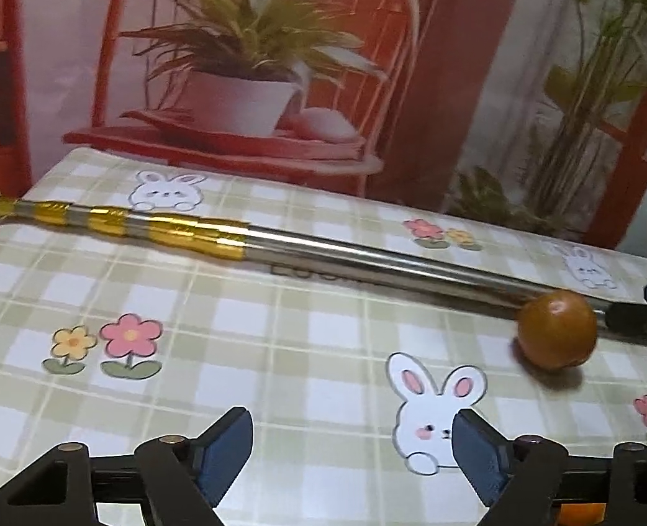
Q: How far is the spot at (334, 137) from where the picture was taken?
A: 60.1 cm
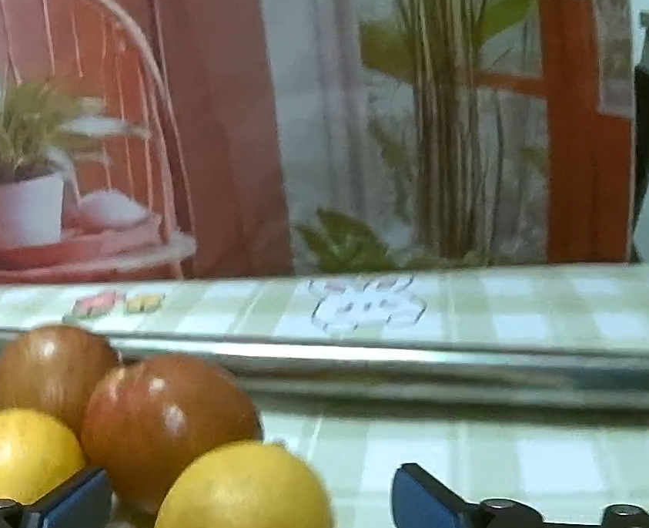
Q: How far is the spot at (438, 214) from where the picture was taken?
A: 61.7 cm
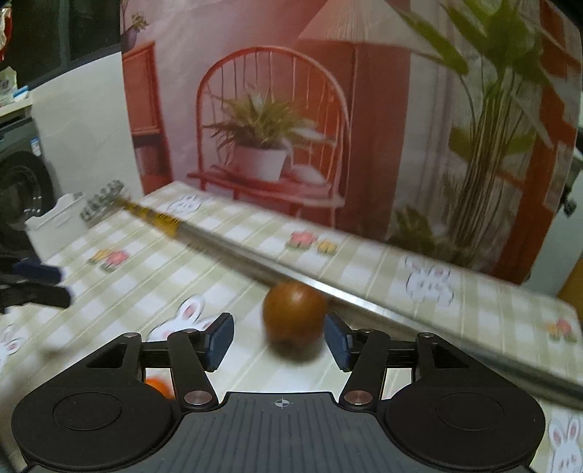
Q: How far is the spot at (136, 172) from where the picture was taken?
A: 91.8 cm
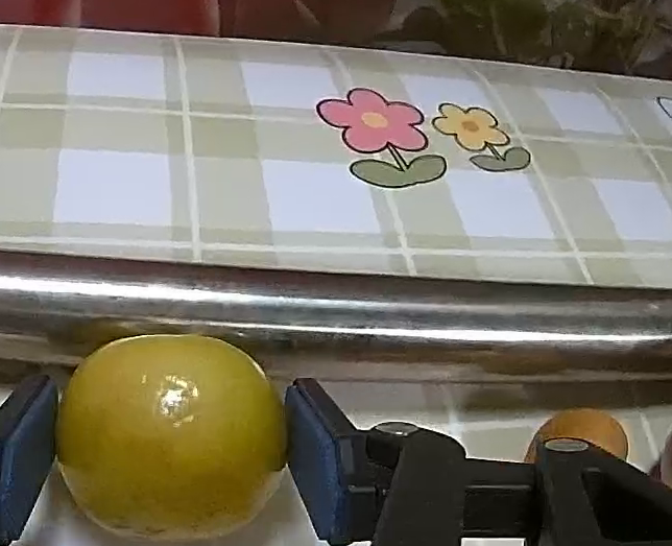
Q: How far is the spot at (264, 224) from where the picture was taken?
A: 22.4 cm
